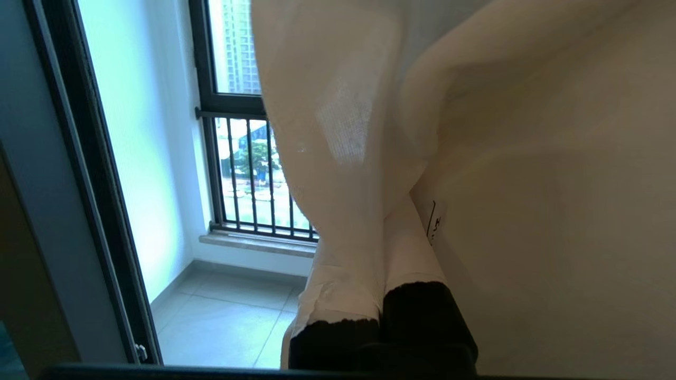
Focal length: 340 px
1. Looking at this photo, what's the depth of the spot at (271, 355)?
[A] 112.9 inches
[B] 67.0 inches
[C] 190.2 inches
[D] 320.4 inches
B
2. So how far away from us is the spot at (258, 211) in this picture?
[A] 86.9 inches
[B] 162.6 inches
A
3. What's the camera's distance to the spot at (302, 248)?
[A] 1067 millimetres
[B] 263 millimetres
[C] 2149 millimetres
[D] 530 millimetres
C
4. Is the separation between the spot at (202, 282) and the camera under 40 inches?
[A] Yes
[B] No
B
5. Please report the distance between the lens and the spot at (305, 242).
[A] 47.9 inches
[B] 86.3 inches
B
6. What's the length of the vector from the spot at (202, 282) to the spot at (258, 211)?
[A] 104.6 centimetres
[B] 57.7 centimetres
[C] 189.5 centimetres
B
